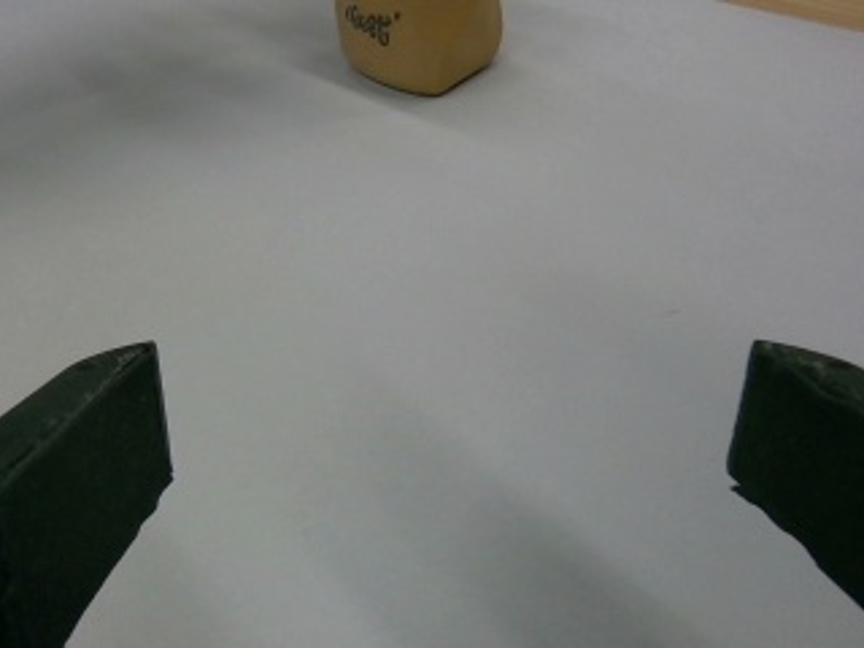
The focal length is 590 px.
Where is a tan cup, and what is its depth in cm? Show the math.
Pixel: (419, 44)
Endpoints: (344, 47), (498, 47)
Size in pixels = 498 - 344 = 154 px
Actual size ≈ 7.6 cm
Depth = focal length · actual size / size in pixels = 590 · 7.6 / 154 = 29.1 cm
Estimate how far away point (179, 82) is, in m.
0.325
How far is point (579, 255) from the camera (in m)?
0.205
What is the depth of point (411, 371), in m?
0.179
